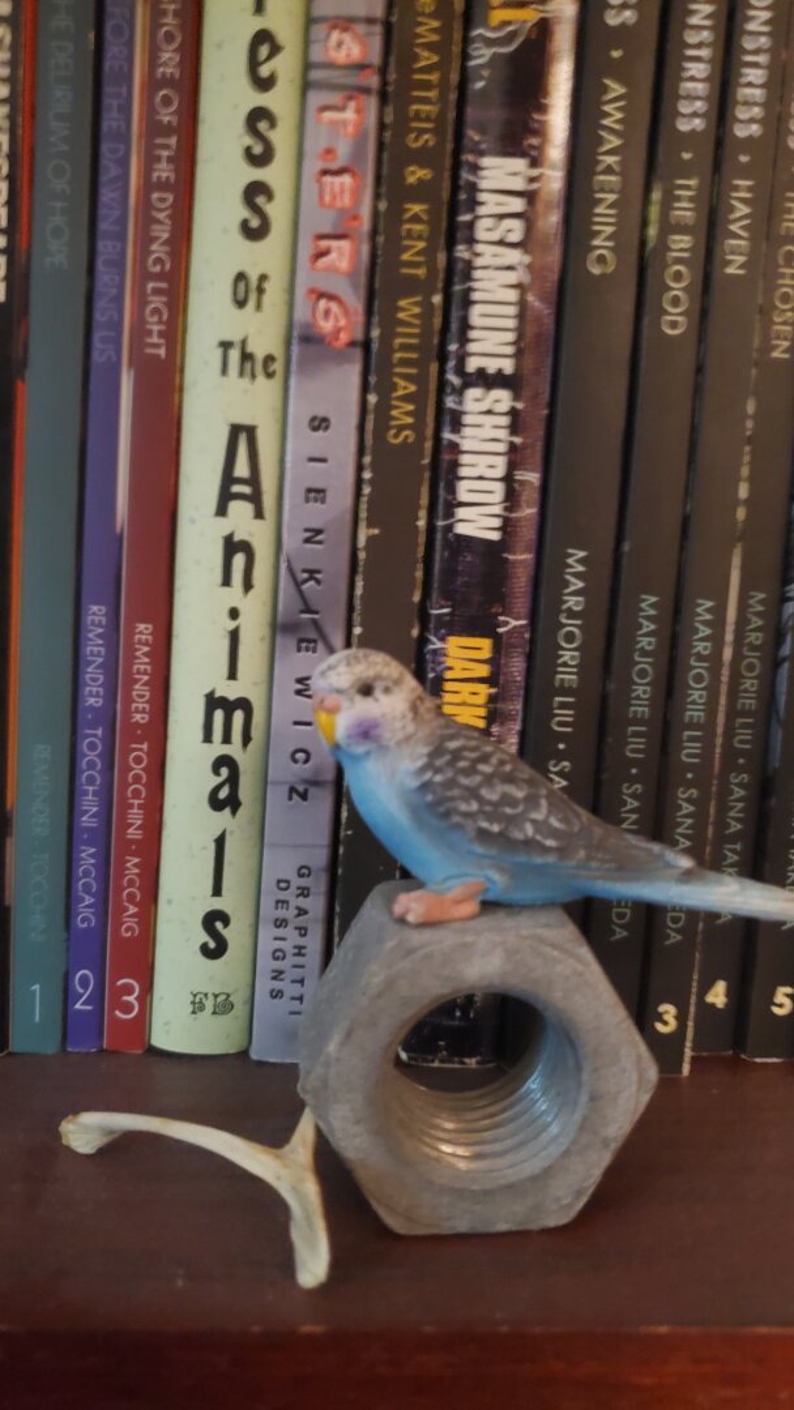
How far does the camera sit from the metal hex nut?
~0.311 m
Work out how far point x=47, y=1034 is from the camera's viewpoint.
~0.342 m
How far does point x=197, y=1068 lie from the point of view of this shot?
~0.341 m
